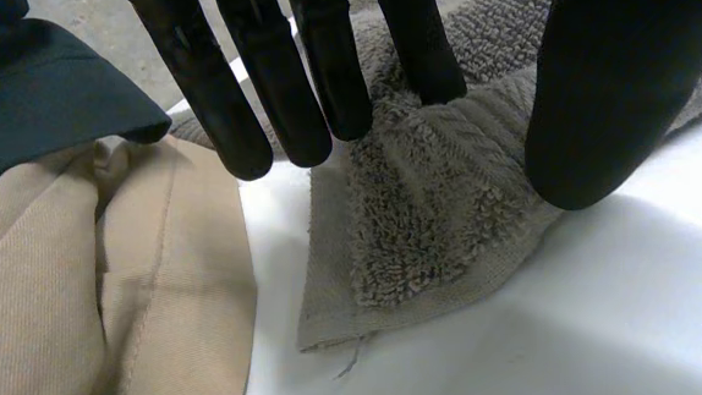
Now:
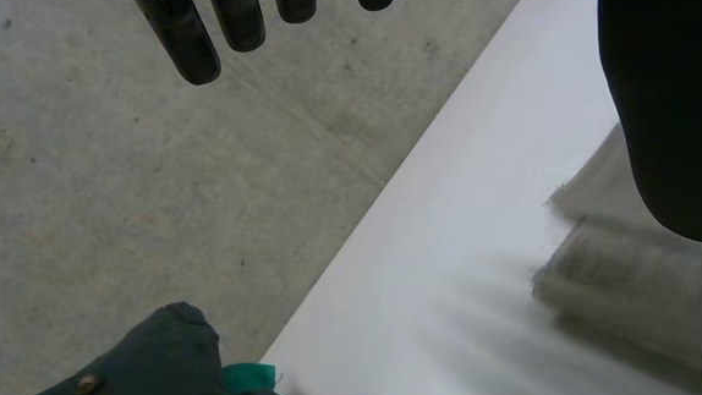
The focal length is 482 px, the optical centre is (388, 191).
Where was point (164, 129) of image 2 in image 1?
out of view
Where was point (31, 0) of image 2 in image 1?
out of view
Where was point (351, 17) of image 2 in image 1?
out of view
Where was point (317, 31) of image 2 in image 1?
out of view
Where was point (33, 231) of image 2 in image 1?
out of view
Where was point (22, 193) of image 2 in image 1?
out of view
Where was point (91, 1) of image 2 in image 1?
out of view
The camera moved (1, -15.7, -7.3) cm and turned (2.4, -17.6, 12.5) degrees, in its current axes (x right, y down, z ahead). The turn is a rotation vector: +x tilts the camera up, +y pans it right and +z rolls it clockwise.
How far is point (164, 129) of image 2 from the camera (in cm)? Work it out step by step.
Match in image 1: out of view, so can't triangulate
Depth ≈ 61.5 cm
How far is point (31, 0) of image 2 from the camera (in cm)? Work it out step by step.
Match in image 1: out of view, so can't triangulate
Depth ≈ 56.1 cm
